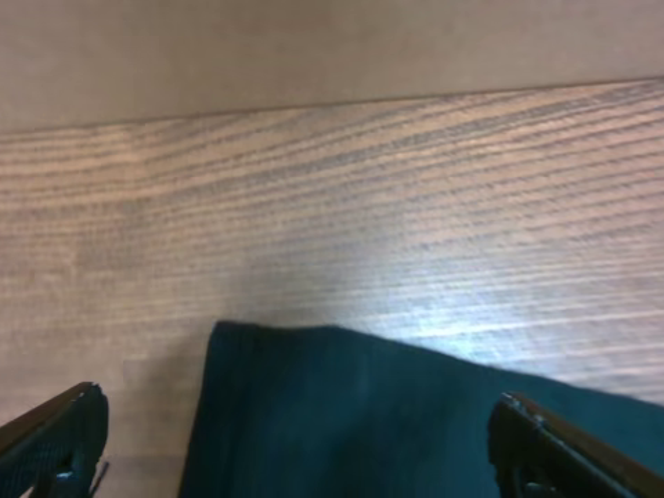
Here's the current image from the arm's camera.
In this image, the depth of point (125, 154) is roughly 9.0 inches.
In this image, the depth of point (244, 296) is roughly 8.1 inches.
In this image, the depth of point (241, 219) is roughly 8.5 inches.
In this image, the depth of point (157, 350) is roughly 7.8 inches.
